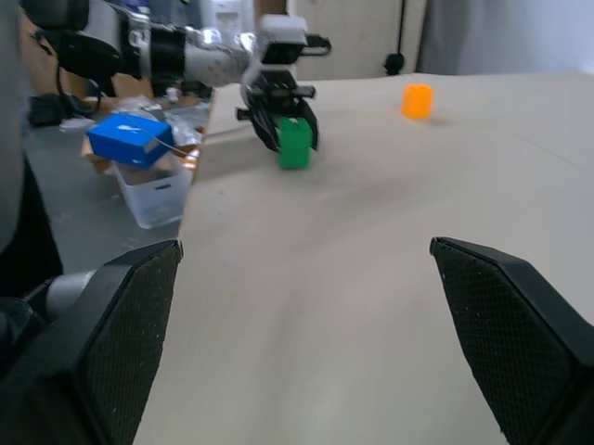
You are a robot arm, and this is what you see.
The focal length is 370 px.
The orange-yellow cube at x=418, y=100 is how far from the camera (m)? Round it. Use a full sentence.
The depth of the orange-yellow cube at x=418, y=100 is 0.51 m.
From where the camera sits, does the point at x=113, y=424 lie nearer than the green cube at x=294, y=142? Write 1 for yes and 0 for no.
1
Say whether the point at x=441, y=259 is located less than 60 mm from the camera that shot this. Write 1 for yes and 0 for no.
0
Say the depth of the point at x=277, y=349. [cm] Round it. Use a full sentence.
The point at x=277, y=349 has a depth from the camera of 20 cm.
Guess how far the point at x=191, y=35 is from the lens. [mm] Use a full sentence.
The z-distance from the camera to the point at x=191, y=35 is 395 mm.
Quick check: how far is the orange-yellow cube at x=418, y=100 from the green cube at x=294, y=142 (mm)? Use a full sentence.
The orange-yellow cube at x=418, y=100 and the green cube at x=294, y=142 are 251 mm apart.
